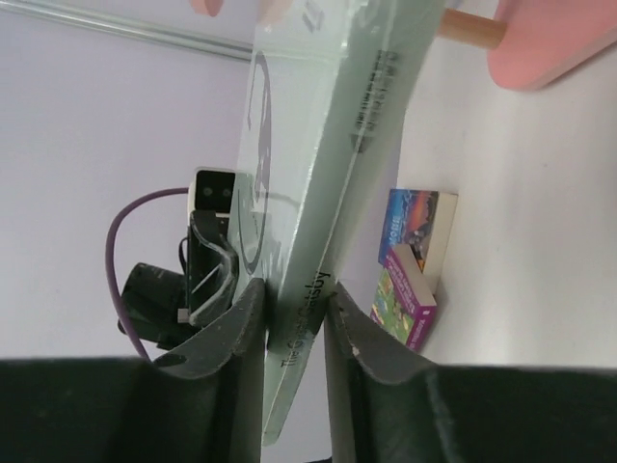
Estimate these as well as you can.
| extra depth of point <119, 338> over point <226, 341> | 67.2 centimetres |
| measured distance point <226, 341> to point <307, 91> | 6.8 centimetres |
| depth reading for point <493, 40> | 43.1 centimetres |
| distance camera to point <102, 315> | 75.6 centimetres |
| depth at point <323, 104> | 8.7 centimetres |
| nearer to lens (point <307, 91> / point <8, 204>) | point <307, 91> |
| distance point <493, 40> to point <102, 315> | 80.7 centimetres |
